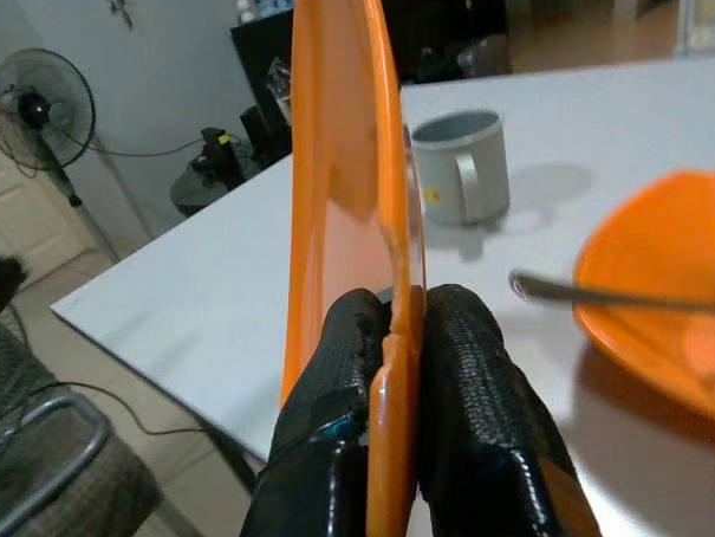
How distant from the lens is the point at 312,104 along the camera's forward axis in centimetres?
18.4

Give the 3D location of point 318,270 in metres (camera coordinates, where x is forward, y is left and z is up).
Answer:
(0.206, 0.017, -0.001)

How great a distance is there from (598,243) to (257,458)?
22.8cm

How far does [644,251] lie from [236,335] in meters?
0.293

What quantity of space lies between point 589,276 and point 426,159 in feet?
0.590

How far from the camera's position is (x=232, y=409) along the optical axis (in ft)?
1.036

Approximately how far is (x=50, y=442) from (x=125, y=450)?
5.56 inches

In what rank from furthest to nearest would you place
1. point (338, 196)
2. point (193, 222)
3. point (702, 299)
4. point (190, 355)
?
point (193, 222) > point (190, 355) > point (702, 299) > point (338, 196)

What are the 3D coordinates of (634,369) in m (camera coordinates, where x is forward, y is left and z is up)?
(0.191, -0.111, -0.041)

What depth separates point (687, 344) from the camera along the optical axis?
0.237m

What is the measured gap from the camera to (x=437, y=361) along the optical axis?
0.070 metres

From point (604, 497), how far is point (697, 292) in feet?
0.411

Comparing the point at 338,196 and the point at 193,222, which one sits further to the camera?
the point at 193,222

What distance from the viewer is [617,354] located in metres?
0.197

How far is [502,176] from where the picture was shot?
15.91 inches

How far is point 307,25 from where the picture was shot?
163mm

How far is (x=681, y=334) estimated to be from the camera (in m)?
0.242

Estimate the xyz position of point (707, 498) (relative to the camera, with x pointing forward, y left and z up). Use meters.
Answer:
(0.194, -0.142, -0.094)

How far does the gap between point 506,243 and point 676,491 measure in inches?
8.41

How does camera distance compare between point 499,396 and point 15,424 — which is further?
point 15,424

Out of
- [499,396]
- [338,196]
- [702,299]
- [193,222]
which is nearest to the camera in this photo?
[499,396]

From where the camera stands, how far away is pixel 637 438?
0.727ft

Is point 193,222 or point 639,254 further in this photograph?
point 193,222
